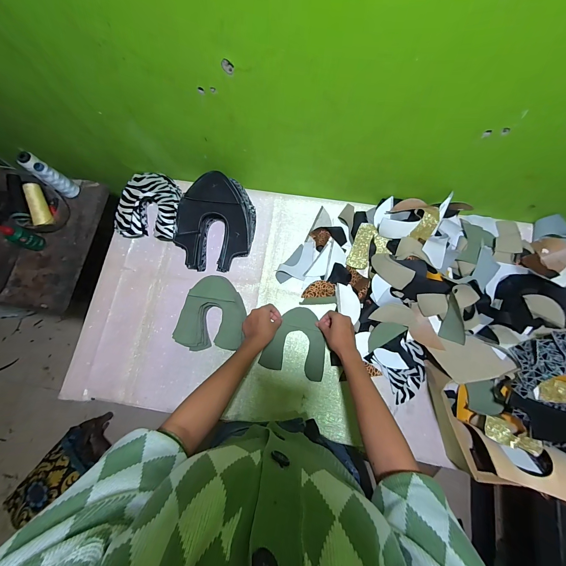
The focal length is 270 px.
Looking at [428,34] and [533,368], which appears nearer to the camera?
[428,34]

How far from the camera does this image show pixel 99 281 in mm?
708

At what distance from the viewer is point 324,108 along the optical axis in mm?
494

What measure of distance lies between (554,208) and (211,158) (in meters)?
0.83

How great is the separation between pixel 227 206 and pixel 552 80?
0.60 metres

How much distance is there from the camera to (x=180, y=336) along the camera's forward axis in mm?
635

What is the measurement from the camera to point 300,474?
27.9 centimetres

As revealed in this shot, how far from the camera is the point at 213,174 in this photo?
2.160 ft

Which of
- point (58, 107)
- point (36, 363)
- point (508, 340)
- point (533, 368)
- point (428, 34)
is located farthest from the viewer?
point (36, 363)

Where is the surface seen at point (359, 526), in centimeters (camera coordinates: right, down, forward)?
(6.7, 21.1, 23.0)

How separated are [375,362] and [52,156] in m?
1.05

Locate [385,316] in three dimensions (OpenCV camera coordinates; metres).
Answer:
(0.244, 0.079, 0.631)

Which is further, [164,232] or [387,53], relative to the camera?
[164,232]

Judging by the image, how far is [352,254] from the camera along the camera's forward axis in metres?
0.69

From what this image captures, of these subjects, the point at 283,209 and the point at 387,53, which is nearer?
the point at 387,53

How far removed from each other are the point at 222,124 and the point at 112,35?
0.672 feet

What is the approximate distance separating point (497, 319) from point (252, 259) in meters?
0.59

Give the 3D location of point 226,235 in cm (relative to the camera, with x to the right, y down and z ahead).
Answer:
(-14.6, -12.2, 68.7)

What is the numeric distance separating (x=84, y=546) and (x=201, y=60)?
0.60 m

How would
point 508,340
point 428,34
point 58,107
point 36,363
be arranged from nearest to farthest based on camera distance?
point 428,34 → point 508,340 → point 58,107 → point 36,363

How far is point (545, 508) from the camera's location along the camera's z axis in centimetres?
68.1

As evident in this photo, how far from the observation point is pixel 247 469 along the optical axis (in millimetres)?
265

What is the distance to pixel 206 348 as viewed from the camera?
2.166ft
